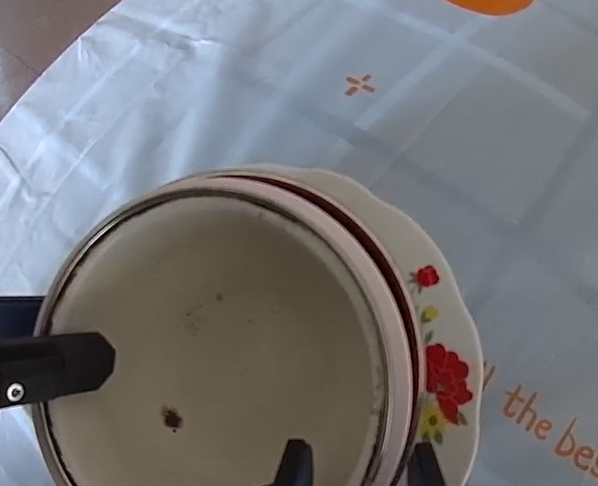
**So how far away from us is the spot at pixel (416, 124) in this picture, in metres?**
About 0.238 m.

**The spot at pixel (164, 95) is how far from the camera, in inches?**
About 11.3 in.

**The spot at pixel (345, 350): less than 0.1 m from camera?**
No.

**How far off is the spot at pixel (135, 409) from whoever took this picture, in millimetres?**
About 139 mm.

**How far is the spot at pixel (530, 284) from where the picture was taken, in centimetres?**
About 19.0 cm.

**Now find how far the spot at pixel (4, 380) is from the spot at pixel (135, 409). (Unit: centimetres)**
About 5.6 cm.

